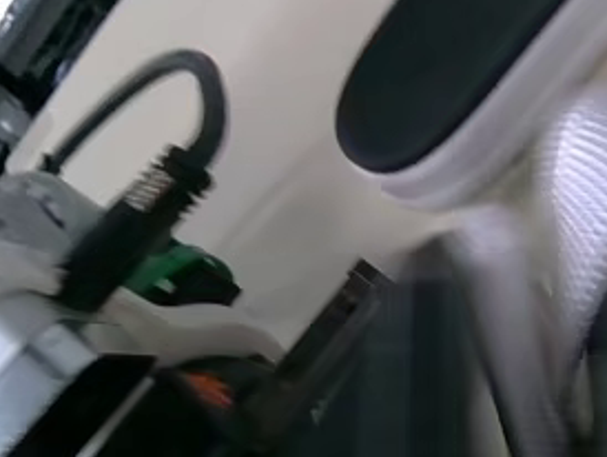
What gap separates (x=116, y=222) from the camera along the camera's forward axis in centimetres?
15.8

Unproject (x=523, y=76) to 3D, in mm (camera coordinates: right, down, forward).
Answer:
(63, -44, 243)

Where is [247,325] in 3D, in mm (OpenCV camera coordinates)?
(-13, 23, 210)

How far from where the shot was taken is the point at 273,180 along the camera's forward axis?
0.371 meters

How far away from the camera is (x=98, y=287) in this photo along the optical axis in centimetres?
15.5

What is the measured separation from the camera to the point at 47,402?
144 mm

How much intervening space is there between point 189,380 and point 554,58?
137 millimetres

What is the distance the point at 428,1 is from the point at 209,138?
0.139 metres

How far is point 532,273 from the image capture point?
0.089 metres

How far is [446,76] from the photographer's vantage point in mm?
261

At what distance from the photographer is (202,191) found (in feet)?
0.548

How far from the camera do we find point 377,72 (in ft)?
0.955

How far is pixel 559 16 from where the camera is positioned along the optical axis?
0.238m

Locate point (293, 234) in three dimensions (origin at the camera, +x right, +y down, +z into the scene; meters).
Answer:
(-0.003, 0.002, 0.338)
